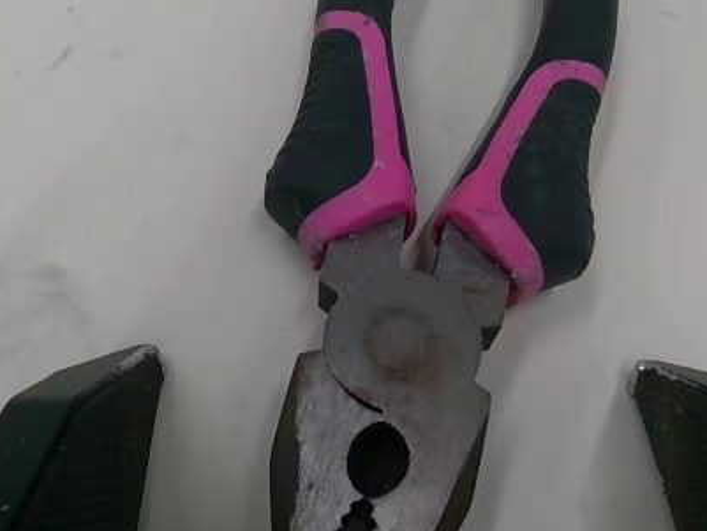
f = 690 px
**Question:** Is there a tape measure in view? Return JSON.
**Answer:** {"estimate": false}

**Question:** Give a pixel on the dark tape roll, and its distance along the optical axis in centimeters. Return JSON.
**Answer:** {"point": null, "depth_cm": null}

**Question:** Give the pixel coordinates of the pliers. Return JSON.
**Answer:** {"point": [374, 429]}

